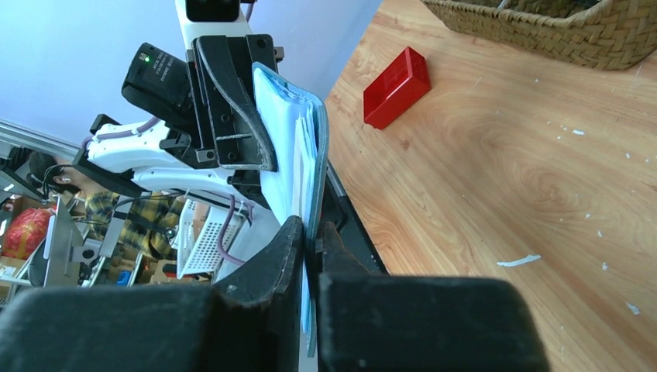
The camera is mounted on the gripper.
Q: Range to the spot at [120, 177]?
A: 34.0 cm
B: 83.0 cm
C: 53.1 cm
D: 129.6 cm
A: C
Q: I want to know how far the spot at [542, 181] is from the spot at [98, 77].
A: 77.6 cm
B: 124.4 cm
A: A
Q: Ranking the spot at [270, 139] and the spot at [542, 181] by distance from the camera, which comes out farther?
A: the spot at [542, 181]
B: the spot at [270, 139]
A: A
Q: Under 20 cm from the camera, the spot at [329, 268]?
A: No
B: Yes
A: B
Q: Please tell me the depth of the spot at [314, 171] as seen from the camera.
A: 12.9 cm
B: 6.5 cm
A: A
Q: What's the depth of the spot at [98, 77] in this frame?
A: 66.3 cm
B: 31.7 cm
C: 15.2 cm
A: A
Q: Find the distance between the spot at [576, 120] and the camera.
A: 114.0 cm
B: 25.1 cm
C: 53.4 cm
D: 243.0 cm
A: B
